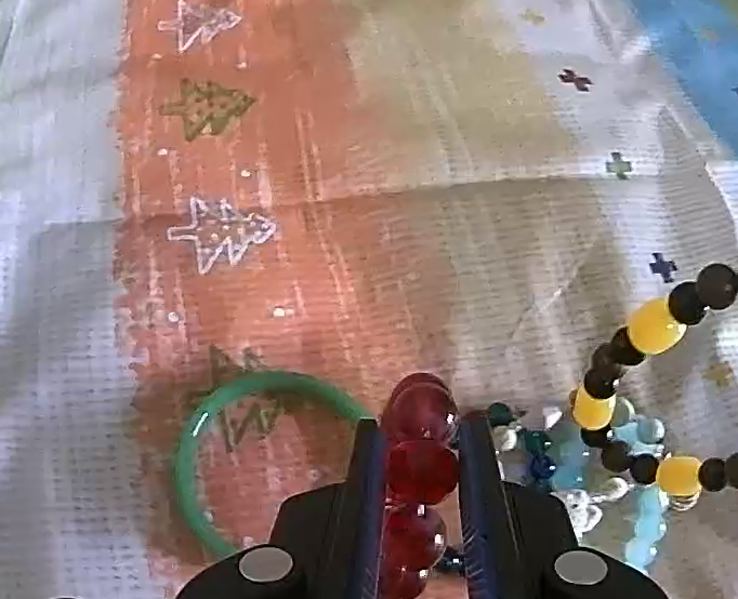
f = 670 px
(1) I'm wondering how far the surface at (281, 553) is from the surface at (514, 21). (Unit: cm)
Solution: Somewhere around 34.7 cm.
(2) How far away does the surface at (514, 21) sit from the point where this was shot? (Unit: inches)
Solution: I'd estimate 13.9 in.
